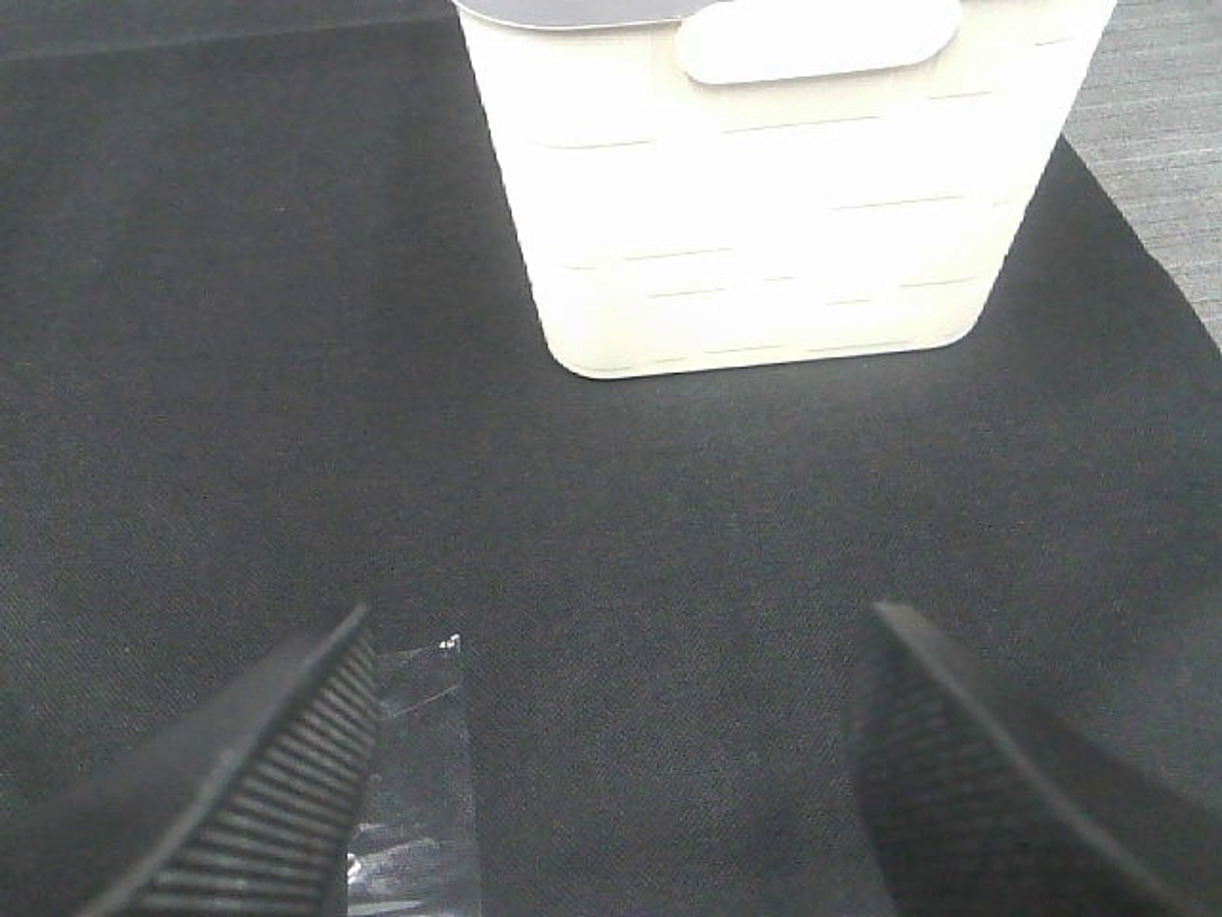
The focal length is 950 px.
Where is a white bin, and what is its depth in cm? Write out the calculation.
Position in the image: (749, 180)
Edges: (506, 189), (1033, 189)
Size in the image = 1033 − 506 = 527 px
True size ≈ 20.9 cm
Depth = focal length × true size / size in the image = 950 × 20.9 / 527 = 37.7 cm
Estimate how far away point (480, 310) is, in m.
0.50
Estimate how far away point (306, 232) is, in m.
0.54
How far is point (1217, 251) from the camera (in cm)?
59.2
